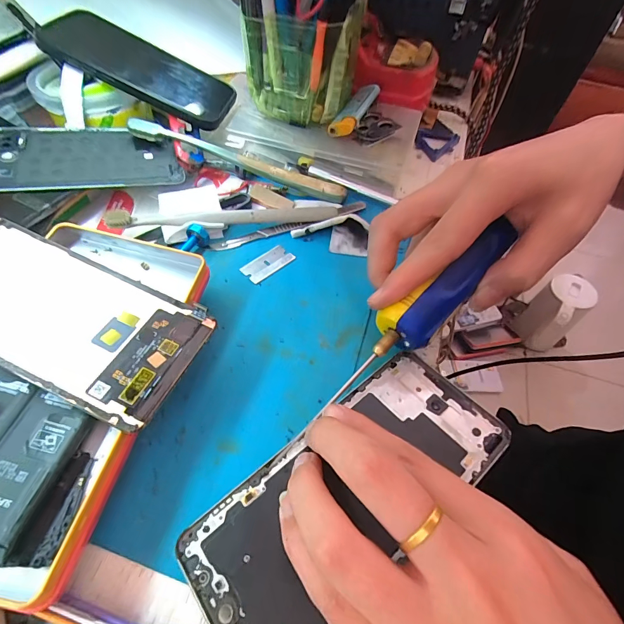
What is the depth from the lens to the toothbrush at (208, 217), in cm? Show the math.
Opposite edges: (103, 219), (340, 214)
True size across the line of sight ≈ 18.1 cm
Apparent size = √((340 − 103)² + (219 − 214)²) = 237 px
Focal length ≈ 350 px
Depth = focal length × true size ÷ apparent size = 350 × 18.1 ÷ 237 = 26.7 cm
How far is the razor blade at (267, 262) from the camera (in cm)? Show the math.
Opposite edges: (249, 280), (291, 253)
True size across the line of sight ≈ 3.6 cm
Apparent size = √((291 − 249)² + (280 − 253)²) = 50 px
Depth = focal length × true size ÷ apparent size = 350 × 3.6 ÷ 50 = 25.2 cm
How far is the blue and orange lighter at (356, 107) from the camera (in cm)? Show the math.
Opposite edges: (376, 84), (333, 136)
True size across the line of sight ≈ 6.2 cm
Apparent size = √((376 − 333)² + (136 − 84)²) = 67 px
Depth = focal length × true size ÷ apparent size = 350 × 6.2 ÷ 67 = 32.4 cm
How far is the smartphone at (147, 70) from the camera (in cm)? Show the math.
Opposite edges: (44, 24), (230, 110)
True size across the line of sight ≈ 17.4 cm
Apparent size = √((230 − 44)² + (110 − 24)²) = 205 px
Depth = focal length × true size ÷ apparent size = 350 × 17.4 ÷ 205 = 29.7 cm
